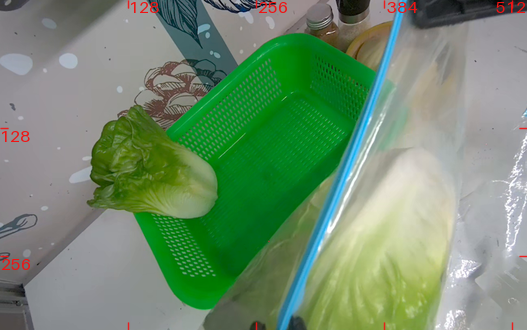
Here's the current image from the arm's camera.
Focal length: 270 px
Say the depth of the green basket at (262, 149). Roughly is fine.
492 millimeters, roughly.
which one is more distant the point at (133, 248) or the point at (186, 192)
That would be the point at (133, 248).
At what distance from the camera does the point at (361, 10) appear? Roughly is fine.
Somewhere near 444 millimeters.
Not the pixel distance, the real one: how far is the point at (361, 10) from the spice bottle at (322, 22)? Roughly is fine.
Around 68 millimeters.
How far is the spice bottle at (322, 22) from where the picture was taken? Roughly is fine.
That's 440 millimeters.
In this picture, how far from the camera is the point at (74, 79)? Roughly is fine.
456 millimeters.
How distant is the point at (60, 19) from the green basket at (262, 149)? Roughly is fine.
Straight line: 346 millimeters.
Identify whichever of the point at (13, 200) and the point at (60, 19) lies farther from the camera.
That would be the point at (13, 200).
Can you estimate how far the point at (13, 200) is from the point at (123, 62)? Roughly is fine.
Best guess: 295 millimeters.
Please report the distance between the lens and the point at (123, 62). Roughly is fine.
About 488 millimeters.
